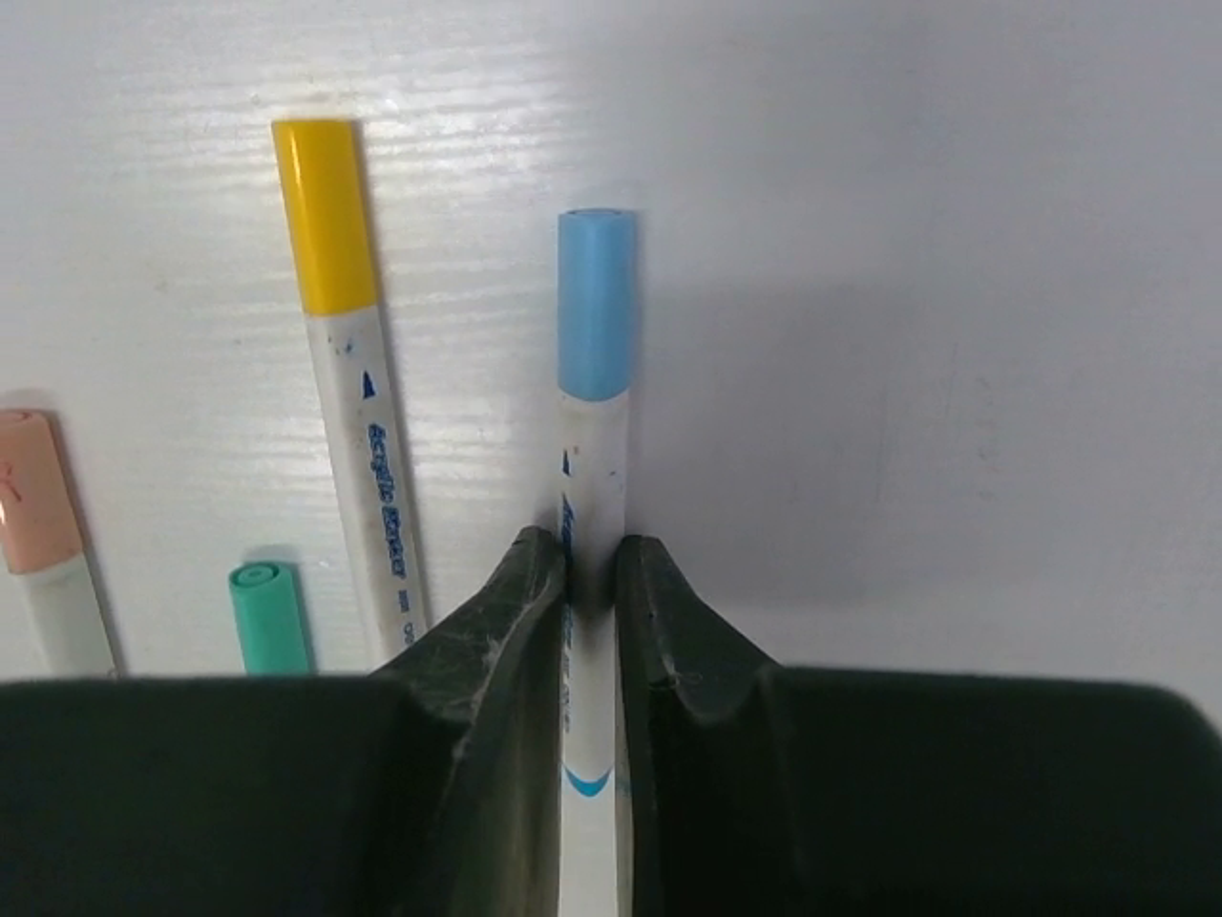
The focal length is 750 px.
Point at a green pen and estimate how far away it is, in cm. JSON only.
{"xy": [260, 587], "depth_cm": 15.1}
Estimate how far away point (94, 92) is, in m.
0.12
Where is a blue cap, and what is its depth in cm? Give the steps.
Pixel: (596, 237)
Endpoints: (596, 209), (596, 400)
Size in pixels = 400 - 209 = 191 px
Actual size: about 3.1 cm
Distance from the camera = focal length * actual size / size in pixels = 750 * 3.1 / 191 = 12.2 cm
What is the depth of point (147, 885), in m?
0.03
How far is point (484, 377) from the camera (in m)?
0.14
